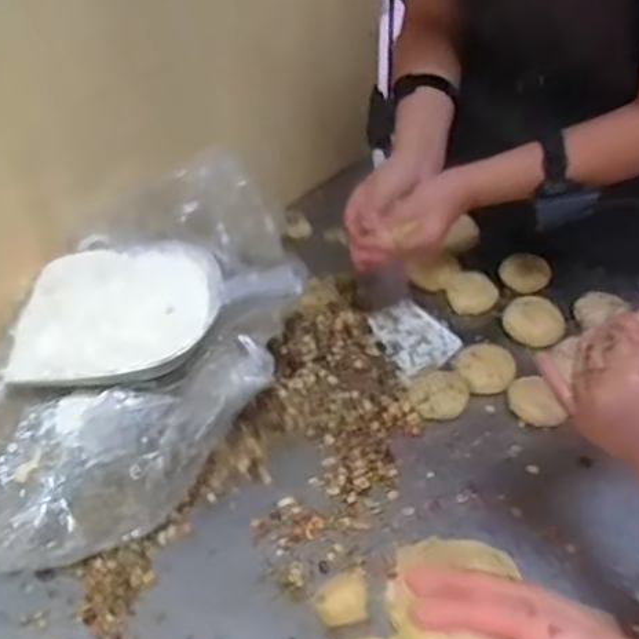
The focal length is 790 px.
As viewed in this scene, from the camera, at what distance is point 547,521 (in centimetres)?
79.7

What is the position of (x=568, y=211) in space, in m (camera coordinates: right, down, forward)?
(0.266, -0.109, 0.879)

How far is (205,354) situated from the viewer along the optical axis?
0.829 meters

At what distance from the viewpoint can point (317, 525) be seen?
0.789 metres

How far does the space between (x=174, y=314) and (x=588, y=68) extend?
20.01 inches

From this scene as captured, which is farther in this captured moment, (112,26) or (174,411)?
(112,26)

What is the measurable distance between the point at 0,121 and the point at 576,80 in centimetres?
60.1

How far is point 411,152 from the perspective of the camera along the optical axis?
946 mm

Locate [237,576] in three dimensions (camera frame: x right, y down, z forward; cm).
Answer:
(-8.2, 25.7, 75.4)

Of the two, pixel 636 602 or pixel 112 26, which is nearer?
pixel 636 602

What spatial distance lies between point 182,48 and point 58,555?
58.2 cm

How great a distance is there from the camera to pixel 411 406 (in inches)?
35.11

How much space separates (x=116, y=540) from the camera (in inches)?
29.75

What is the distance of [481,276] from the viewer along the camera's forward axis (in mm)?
1036

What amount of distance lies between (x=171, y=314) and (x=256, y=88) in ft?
1.116

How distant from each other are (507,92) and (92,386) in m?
0.591

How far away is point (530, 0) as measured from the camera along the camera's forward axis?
0.906m

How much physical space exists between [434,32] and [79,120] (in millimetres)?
449

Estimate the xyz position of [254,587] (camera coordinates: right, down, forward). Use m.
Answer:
(-0.065, 0.264, 0.743)

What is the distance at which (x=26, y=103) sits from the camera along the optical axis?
32.31 inches
